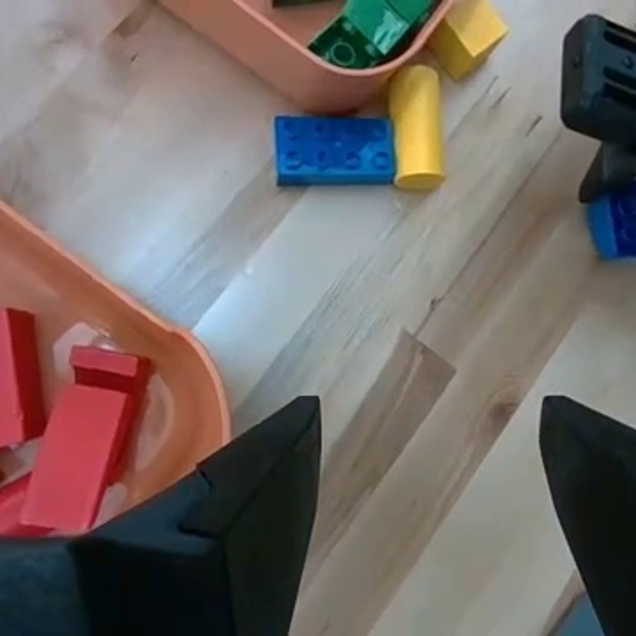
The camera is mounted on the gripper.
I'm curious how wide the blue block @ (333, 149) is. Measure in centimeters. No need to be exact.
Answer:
~4 cm
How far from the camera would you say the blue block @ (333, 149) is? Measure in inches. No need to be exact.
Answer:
~12 in
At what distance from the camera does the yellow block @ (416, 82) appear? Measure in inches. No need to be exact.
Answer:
~12 in
